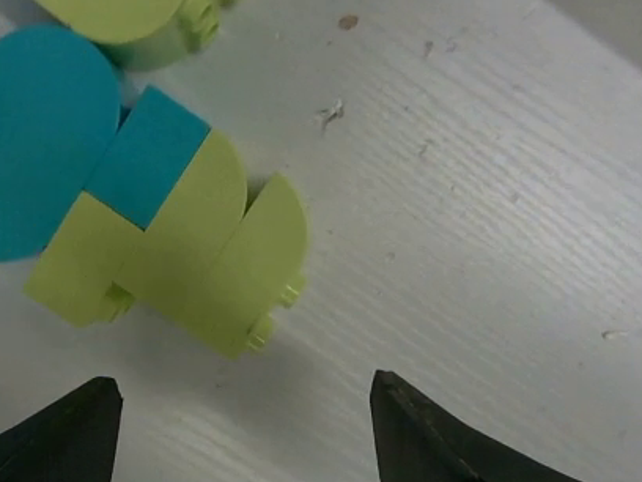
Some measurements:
> To push the teal block at (30, 129) aside, should the gripper travel along the left or right part of the frame?
left
> In OpenGL-style texture coordinates with v = 0 at the bottom of the image, which has the smaller v, the yellow-green block at (76, 271) or the teal block at (30, 129)?
the yellow-green block
> To approach the teal block at (30, 129), should a gripper at the image's centre head left or right in the picture?
left
> If the camera swivels sideways, in which direction, right or left, is the yellow-green block at (76, 271) lost before it is ever centred?
right
> Would the yellow-green block at (76, 271) get closer to the centre if the camera's view shifted left?
yes
